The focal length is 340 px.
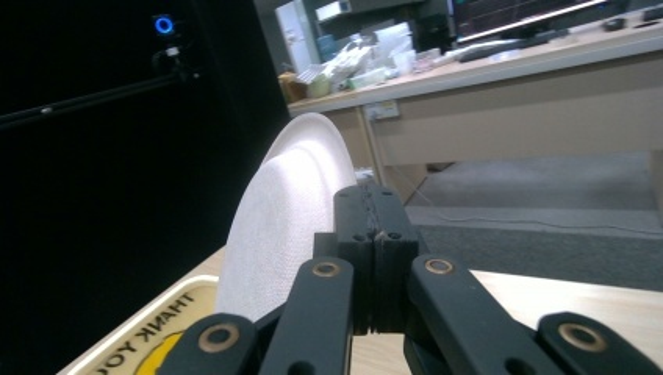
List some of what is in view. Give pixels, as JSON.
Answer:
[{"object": "plate", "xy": [282, 219]}]

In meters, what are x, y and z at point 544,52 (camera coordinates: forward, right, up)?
(1.221, 0.774, 0.490)

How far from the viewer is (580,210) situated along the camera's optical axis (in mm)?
1503

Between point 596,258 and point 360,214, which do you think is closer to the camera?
point 360,214

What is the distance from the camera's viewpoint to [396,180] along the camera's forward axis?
1.935m

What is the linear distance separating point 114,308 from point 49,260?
270 millimetres

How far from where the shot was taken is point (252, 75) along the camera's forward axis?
4.918ft

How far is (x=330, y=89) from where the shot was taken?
1889 millimetres

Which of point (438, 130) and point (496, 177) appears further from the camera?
point (496, 177)

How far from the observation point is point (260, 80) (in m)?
1.529

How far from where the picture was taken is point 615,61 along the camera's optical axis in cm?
112.6

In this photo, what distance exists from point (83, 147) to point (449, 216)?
5.281ft

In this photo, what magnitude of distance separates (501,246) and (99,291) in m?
1.554

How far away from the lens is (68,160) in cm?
111.3

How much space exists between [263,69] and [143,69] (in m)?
0.485

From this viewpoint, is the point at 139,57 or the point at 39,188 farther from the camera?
the point at 139,57

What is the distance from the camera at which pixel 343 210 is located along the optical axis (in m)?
0.095

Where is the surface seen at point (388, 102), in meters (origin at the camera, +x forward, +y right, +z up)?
(1.614, 0.273, 0.405)
